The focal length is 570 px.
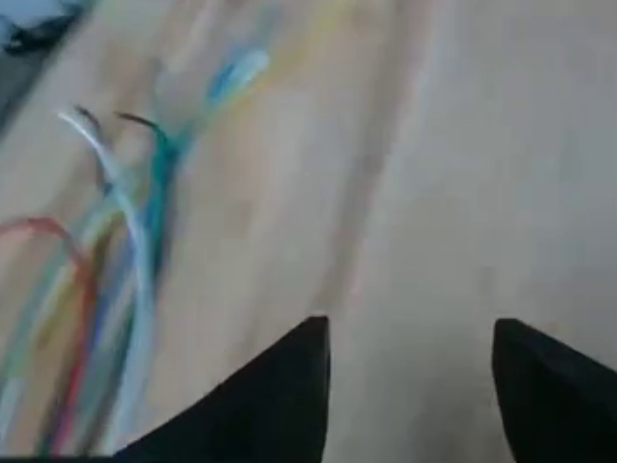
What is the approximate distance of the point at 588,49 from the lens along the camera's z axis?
0.124m

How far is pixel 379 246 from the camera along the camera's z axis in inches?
5.15

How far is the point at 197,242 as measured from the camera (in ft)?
0.568

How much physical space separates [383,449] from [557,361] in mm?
41

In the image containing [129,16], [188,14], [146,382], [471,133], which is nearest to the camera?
[471,133]

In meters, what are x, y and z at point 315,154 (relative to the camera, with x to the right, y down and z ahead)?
(0.002, -0.022, 0.161)

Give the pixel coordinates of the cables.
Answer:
(105, 296)

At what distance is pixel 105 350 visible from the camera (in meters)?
0.174

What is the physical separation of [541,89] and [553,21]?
0.84 inches

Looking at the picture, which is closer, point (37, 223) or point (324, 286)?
point (324, 286)

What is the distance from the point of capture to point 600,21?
0.412 ft

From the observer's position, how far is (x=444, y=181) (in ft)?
0.424

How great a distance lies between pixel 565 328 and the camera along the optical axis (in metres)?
0.097

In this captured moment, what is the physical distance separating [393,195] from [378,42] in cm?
5.9

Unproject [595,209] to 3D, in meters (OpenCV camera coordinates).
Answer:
(0.056, -0.004, 0.104)

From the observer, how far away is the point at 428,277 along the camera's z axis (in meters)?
0.119

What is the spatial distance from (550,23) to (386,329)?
85 millimetres

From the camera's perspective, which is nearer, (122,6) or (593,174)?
(593,174)
